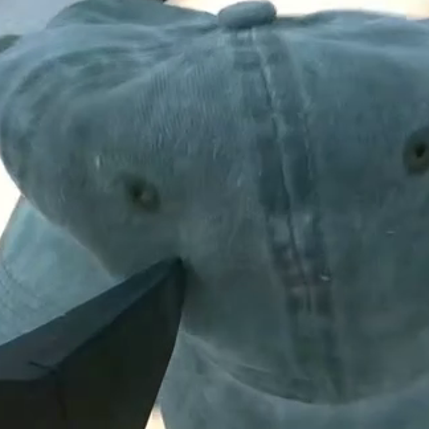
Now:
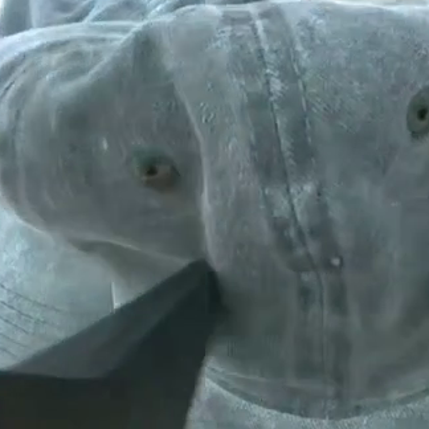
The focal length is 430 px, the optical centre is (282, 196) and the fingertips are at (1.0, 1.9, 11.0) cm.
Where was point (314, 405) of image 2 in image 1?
[316, 388]
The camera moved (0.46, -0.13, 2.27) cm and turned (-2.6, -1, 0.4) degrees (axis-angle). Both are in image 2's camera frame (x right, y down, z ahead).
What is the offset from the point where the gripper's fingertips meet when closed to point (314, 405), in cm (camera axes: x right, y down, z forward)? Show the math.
Match in image 1: (316, 388)
Lens distortion: small
Without the rotation = (316, 388) rotated by (2.6, 1, -0.4) degrees = (324, 365)
Shift in y = 365 − 405 = -40 px
Pixels from centre = 365 − 196 = 169 px
Depth = (focal length × move down − pixels from centre × move ahead) ÷ shift = (430 × (-0.13) − 169 × 2.27) ÷ (-40) = (-55.9 − 383.63) ÷ (-40) = -439.53 ÷ (-40) = 11.0 cm
Right of the camera = (x − centre x) × depth ÷ focal length = (314 − 282) × 11.0 ÷ 430 = 0.8 cm
Down from the camera = (y − centre y) × depth ÷ focal length = (405 − 196) × 11.0 ÷ 430 = 5.3 cm
Offset = (right, down, depth) − fingertips = (0.8, 5.3, 11.0) − (1.0, 1.9, 11.0) = (-0.2, 3.4, 0.0) cm
Between the fingers? no
